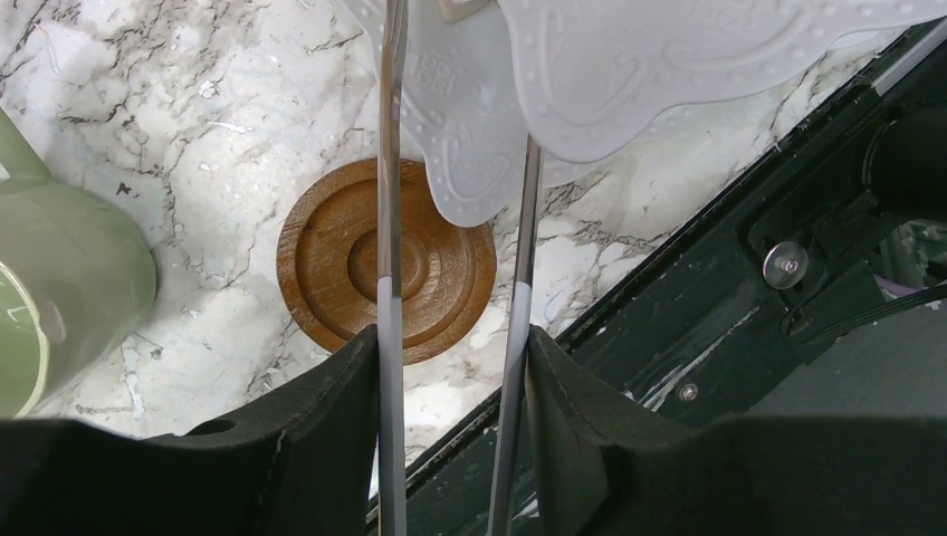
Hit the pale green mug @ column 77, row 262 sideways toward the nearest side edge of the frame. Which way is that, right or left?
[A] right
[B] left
B
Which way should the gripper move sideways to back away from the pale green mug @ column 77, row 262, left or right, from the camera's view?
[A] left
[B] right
B
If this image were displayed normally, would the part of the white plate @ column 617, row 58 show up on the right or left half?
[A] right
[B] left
A
